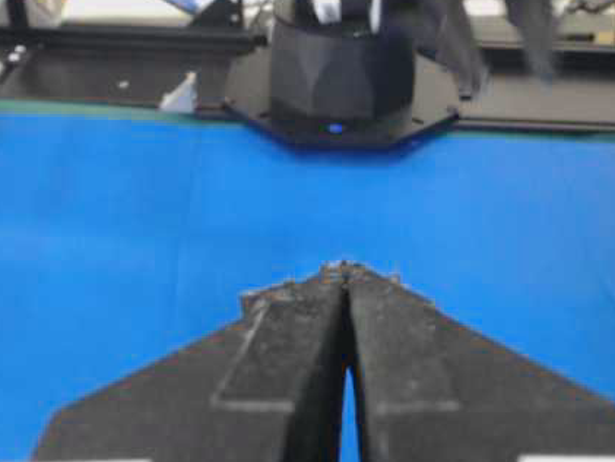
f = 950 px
Prompt: What's the camera depth reading for the spot at (184, 22), in cm? A rough figure will do.
Response: 115 cm

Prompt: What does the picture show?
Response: A gripper's dark fingers are seen over a blue surface, with a black mounted base behind it.

Prompt: The spot at (129, 63) and the spot at (398, 105): which of them is farther from the lens?
Response: the spot at (129, 63)

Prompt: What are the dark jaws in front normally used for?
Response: Gripping and holding objects

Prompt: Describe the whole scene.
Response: Two dark gripper fingers reach in from the bottom of the view, over a bright blue surface. Behind it, a black, roughly cylindrical base sits on an angular plate, with dark rails running across the background. Some blurry white and grey items are visible along the top edge.

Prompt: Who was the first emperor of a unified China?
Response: Qin Shi Huang was the first emperor of a unified China.

